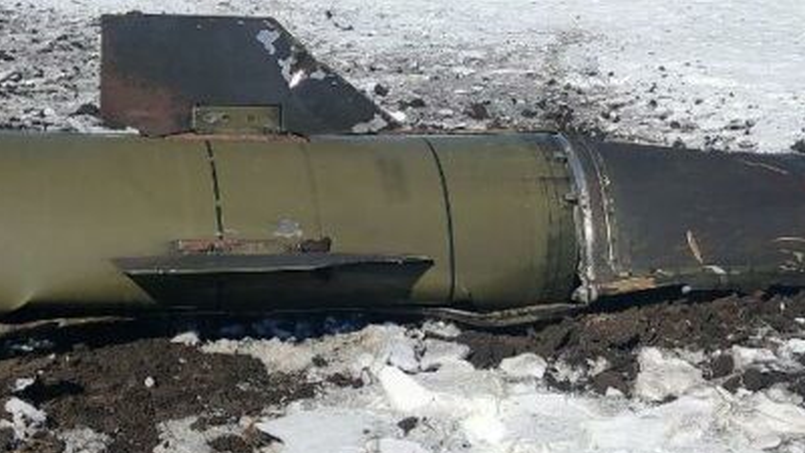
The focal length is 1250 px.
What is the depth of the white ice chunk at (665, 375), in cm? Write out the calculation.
Endpoints: (634, 380), (705, 380)
Actual size ≈ 24.3 cm
Size in pixels = 705 - 634 = 71 px
Distance from the camera = focal length × actual size / size in pixels = 1250 × 24.3 / 71 = 427.8 cm
